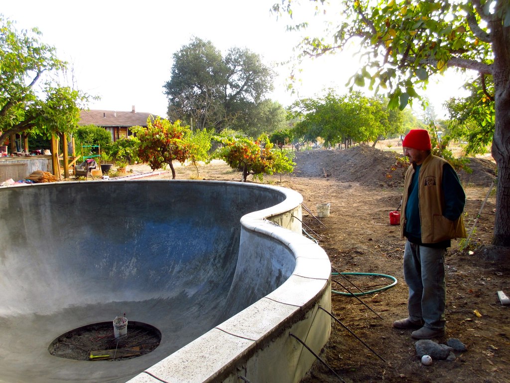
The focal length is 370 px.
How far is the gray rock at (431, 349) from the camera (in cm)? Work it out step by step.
Edges: (414, 347), (451, 351)
True span ≈ 26.4 cm
Apparent span = √((451 - 414)² + (351 - 347)²) = 37 px
Depth = focal length × true span / apparent span = 370 × 26.4 / 37 = 264.0 cm
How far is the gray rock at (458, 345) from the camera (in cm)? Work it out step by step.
Edges: (448, 338), (465, 351)
True span ≈ 15.5 cm
Apparent span = √((465 - 448)² + (351 - 338)²) = 21 px
Depth = focal length × true span / apparent span = 370 × 15.5 / 21 = 273.1 cm
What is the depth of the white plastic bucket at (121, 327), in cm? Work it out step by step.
Edges: (118, 316), (118, 338)
True span ≈ 28.6 cm
Apparent span = 338 - 316 = 22 px
Depth = focal length × true span / apparent span = 370 × 28.6 / 22 = 481.0 cm
